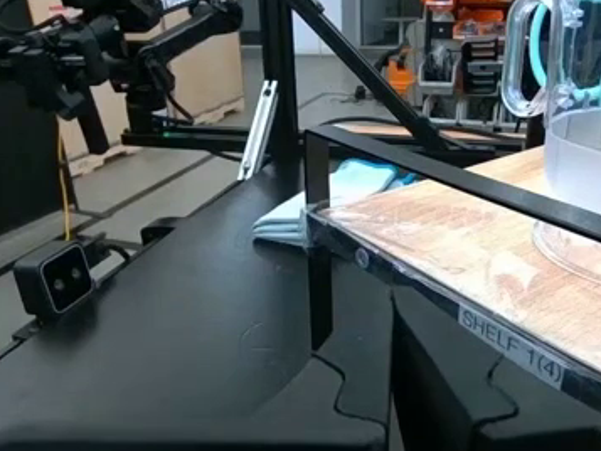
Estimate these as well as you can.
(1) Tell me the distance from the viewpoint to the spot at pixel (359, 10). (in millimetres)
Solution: 4466 mm
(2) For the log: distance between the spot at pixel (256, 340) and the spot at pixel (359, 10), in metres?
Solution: 4.515 m
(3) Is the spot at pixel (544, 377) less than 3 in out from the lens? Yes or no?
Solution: No
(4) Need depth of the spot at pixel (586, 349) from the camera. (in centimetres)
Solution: 13.2 cm
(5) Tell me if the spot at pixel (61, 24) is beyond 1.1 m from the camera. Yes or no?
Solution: No
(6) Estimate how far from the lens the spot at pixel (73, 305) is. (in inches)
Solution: 17.3 in
